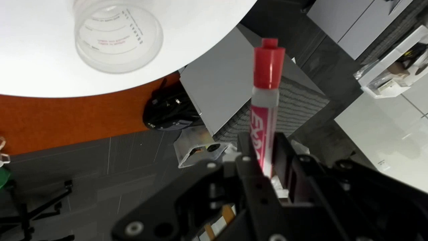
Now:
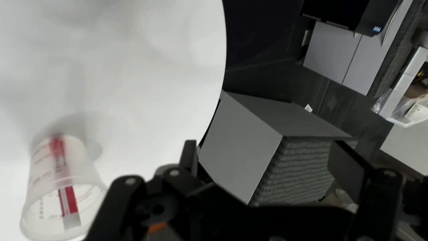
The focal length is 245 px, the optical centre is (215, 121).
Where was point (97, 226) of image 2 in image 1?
on the gripper
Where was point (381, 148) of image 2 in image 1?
[335, 119]
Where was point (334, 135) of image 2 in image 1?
[313, 88]
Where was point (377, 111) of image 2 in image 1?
[358, 77]
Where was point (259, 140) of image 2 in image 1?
[249, 72]
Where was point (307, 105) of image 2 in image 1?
[294, 58]
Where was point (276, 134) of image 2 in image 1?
hidden
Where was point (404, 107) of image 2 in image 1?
[381, 81]
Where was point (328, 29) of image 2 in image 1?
out of view
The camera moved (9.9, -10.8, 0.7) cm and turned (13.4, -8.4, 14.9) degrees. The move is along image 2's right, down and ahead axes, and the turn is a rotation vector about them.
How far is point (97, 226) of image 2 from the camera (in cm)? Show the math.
In image 1: it moves with the camera, so can't triangulate
Depth by eye ≈ 8.3 cm
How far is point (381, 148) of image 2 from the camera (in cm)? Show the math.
In image 1: (335, 119)
Lens distortion: small
Without the rotation = (335, 119) rotated by (-13.4, 8.4, -14.9) degrees = (387, 140)
Disparity in y = 140 - 148 = -8 px, too small to triangulate
Depth by eye ≈ 369.7 cm
